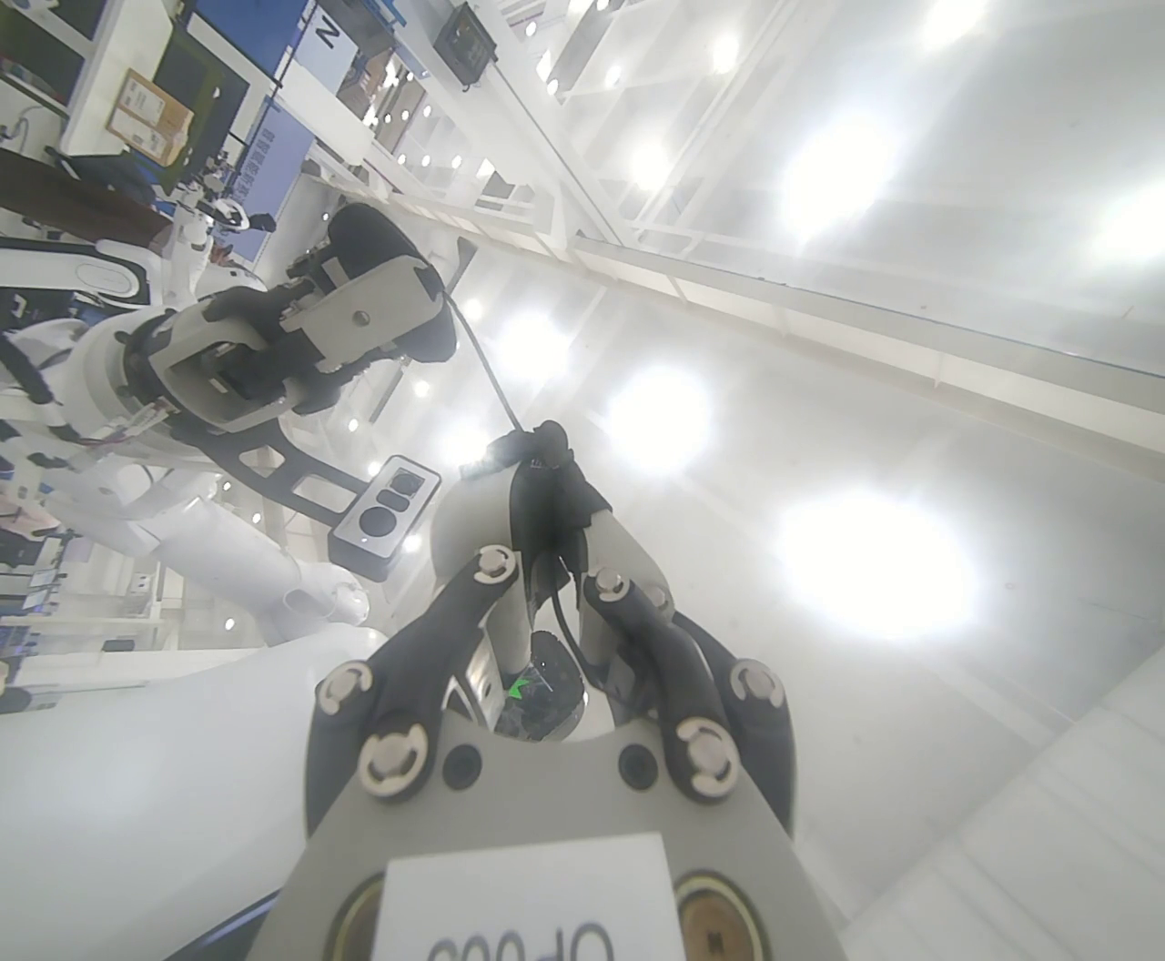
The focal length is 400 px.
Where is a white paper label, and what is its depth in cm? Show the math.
Location: (601, 899)
Endpoints: (382, 897), (673, 897)
Span in pixels = 673 - 382 = 291 px
Actual span ≈ 3.6 cm
Depth = focal length · actual span / span in pixels = 400 · 3.6 / 291 = 4.9 cm
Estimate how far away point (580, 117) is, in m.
4.285
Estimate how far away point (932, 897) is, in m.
1.464
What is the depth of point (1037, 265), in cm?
185.6
